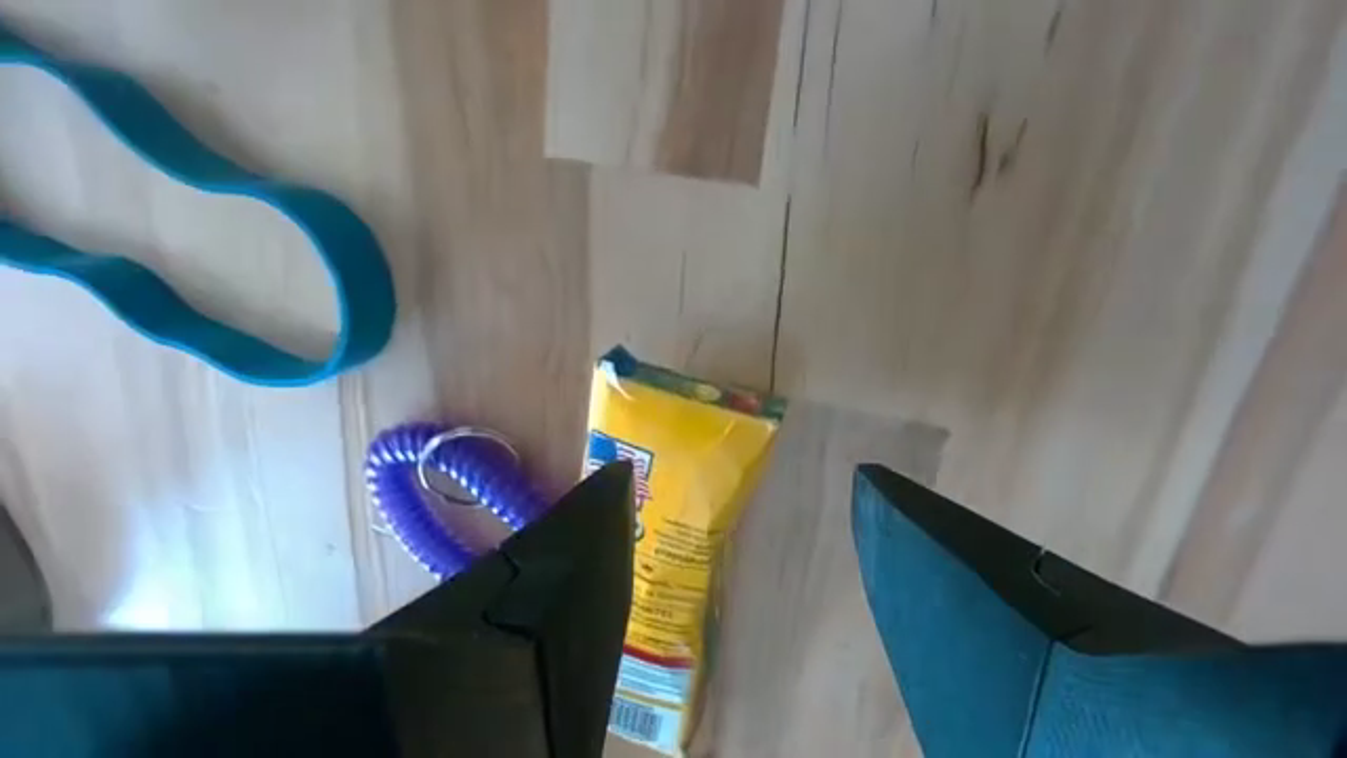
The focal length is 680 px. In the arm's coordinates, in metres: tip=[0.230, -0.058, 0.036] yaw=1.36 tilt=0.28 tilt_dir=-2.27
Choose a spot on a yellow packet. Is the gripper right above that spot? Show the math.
Yellow packet: at (689, 428)
Spot straight below the gripper: (754, 471)
Error right in the image ≈ -0.012 m
Error up in the image ≈ 0.008 m
Image right, in the arm's axes = (cos(yaw), sin(yaw)) = (cos(1.36), sin(1.36)) = (0.209, 0.978)
Image up, in the arm's axes = (-sin(yaw), cos(yaw)) = (-0.978, 0.209)
Move = error right × image right + error up × image up = -0.012 × (0.209, 0.978) + 0.008 × (-0.978, 0.209) = (-0.010, -0.010) m
Goal = tip + move = (0.230, -0.058) + (-0.010, -0.010) = (0.220, -0.068) m
Length of the move = √((-0.010)² + (-0.010)²) = 0.014 m
Lined up (within 0.02 m)? 0.014 < 0.02, so yes
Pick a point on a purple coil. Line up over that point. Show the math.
Purple coil: at (470, 460)
Spot straight below the gripper: (754, 471)
Error right in the image ≈ -0.066 m
Error up in the image ≈ -0.008 m
Image right, in the arm's axes = (cos(yaw), sin(yaw)) = (cos(1.36), sin(1.36)) = (0.209, 0.978)
Image up, in the arm's axes = (-sin(yaw), cos(yaw)) = (-0.978, 0.209)
Move = error right × image right + error up × image up = -0.066 × (0.209, 0.978) + (-0.008) × (-0.978, 0.209) = (-0.006, -0.066) m
Goal = tip + move = (0.230, -0.058) + (-0.006, -0.066) = (0.224, -0.124) m
Length of the move = √((-0.006)² + (-0.066)²) = 0.066 m
Lined up before moving (within 0.02 m)? 0.066 ≥ 0.02, so no
